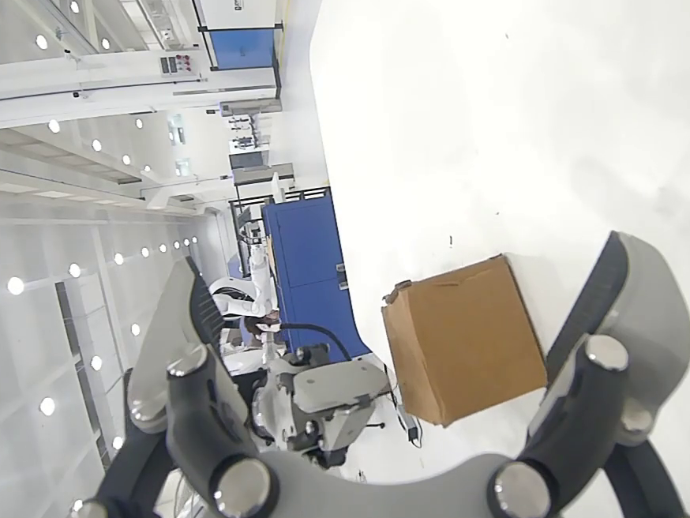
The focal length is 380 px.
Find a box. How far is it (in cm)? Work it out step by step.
Pixel: (463, 343)
Opposite edges: (444, 274), (481, 409)
Apparent size = sqrt((481 - 444)^2 + (409 - 274)^2) = 140 px
Actual size: about 8.9 cm
Depth = focal length * actual size / apparent size = 380 * 8.9 / 140 = 24.2 cm
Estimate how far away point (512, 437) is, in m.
0.298
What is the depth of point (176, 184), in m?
6.267
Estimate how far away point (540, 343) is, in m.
0.250
